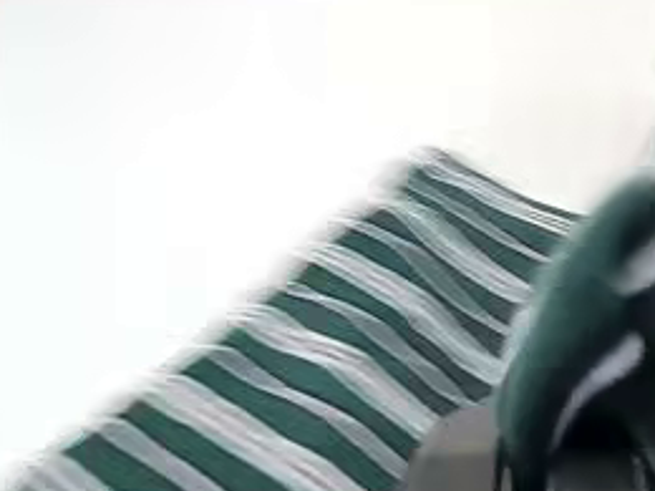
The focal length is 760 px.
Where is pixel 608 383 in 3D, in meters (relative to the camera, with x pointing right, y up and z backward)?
(0.028, -0.014, -0.071)

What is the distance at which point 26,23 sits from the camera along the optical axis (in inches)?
17.54

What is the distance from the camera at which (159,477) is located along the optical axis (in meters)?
0.206

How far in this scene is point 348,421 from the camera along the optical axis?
214 mm

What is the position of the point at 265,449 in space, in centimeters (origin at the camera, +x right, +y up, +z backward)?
(-1.6, -5.5, -20.8)

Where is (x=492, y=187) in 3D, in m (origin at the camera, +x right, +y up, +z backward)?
(0.066, 0.024, -0.307)

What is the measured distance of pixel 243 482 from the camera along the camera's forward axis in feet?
0.656

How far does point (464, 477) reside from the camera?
0.225 feet

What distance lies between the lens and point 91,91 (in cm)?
38.8

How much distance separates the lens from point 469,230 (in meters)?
0.286

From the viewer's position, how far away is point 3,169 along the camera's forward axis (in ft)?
1.121

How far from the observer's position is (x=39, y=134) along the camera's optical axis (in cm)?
36.2
